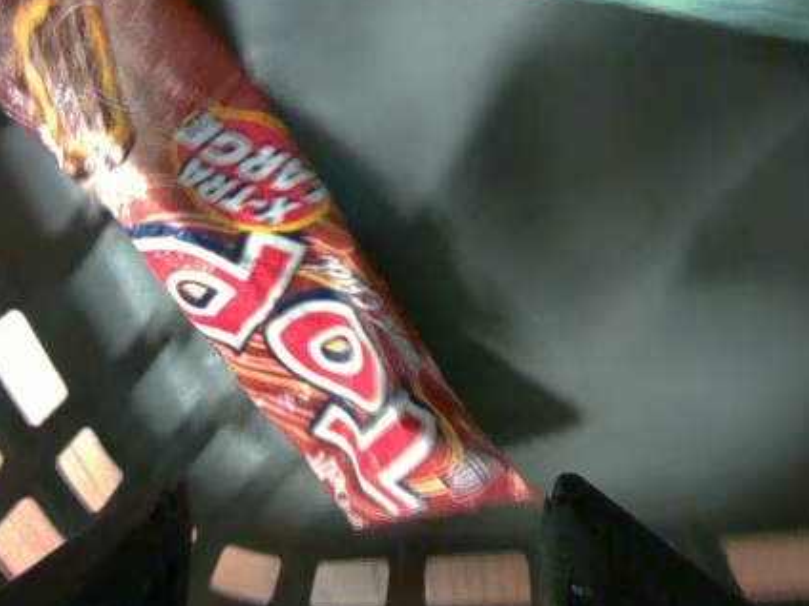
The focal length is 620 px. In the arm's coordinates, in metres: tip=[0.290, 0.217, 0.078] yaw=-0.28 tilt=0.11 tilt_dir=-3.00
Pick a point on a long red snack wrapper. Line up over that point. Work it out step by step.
Long red snack wrapper: pixel (268, 269)
Where the gripper would land: (380, 358)
Error right in the image ≈ -0.023 m
Error up in the image ≈ 0.018 m
Image right, in the arm's axes = (cos(yaw), sin(yaw)) = (cos(-0.28), sin(-0.28)) = (0.961, -0.276)
Image up, in the arm's axes = (-sin(yaw), cos(yaw)) = (0.276, 0.961)
Move = error right · image right + error up · image up = -0.023 · (0.961, -0.276) + 0.018 · (0.276, 0.961) = (-0.017, 0.024) m
Goal = tip + move = (0.290, 0.217) + (-0.017, 0.024) = (0.273, 0.241) m
Length of the move = √((-0.017)² + 0.024²) = 0.029 m
Lined up to begin with (within 0.02 m)? 0.029 ≥ 0.02, so no
